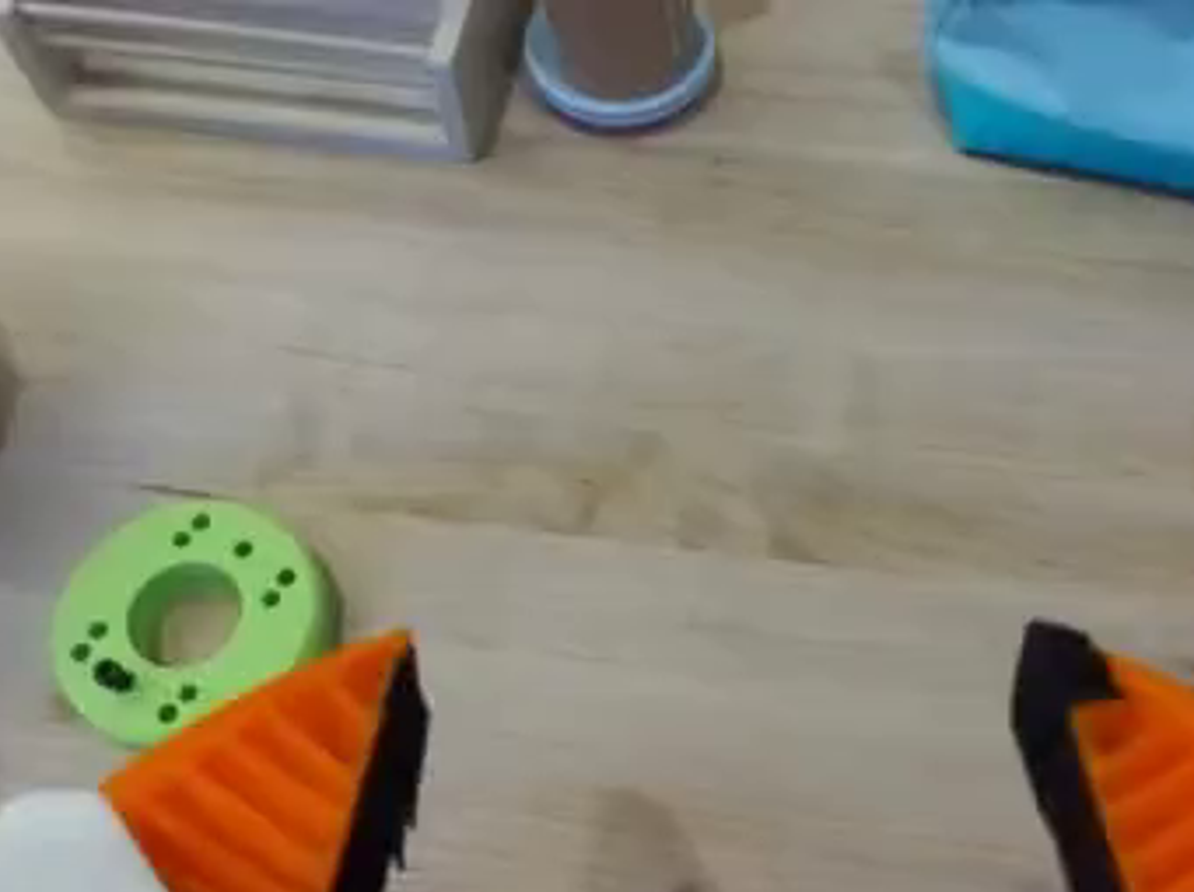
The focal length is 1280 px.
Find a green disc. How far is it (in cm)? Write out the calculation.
Location: (183, 554)
Edges: (58, 677), (301, 546)
Apparent size = √((301 − 58)² + (677 − 546)²) = 276 px
Actual size ≈ 8.7 cm
Depth = focal length × actual size / apparent size = 1280 × 8.7 / 276 = 40.3 cm
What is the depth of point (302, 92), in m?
0.52
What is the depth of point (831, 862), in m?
0.41
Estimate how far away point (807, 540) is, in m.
0.45
